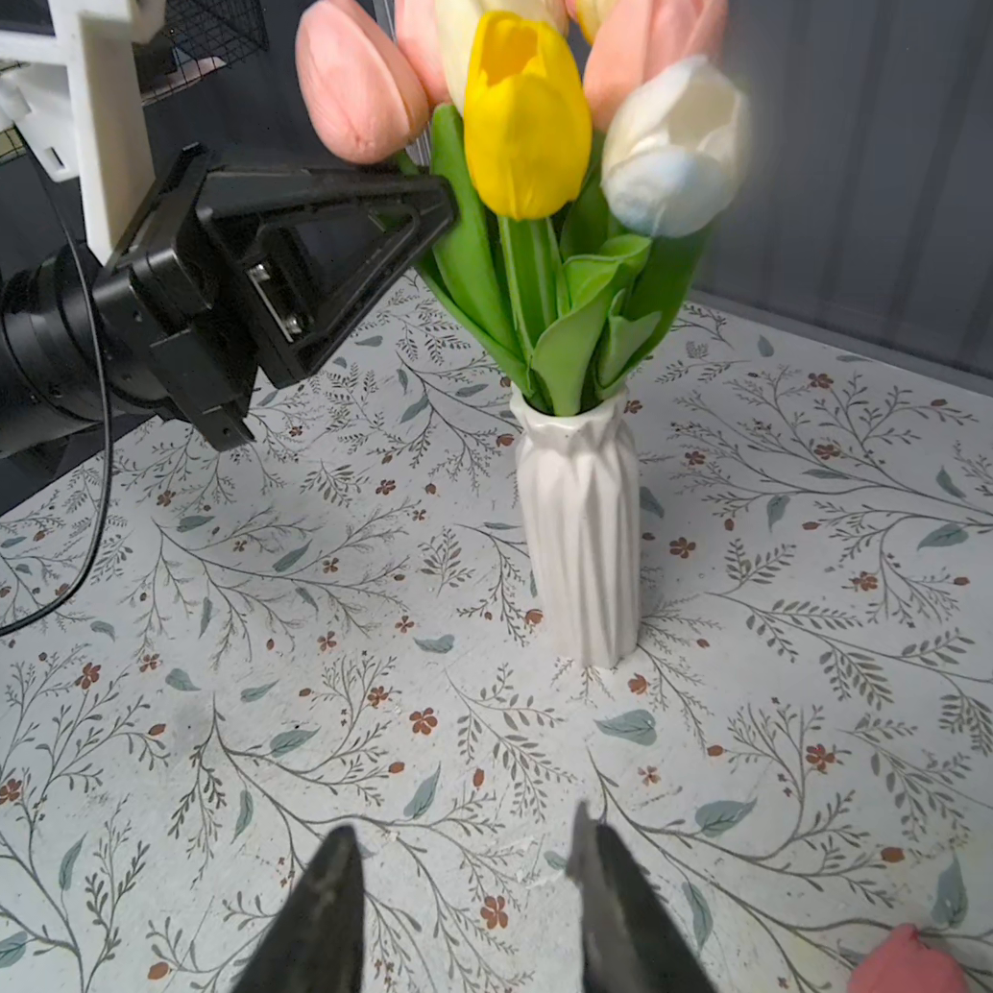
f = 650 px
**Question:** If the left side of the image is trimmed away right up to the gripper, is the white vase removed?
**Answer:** no

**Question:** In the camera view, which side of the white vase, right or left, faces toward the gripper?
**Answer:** left

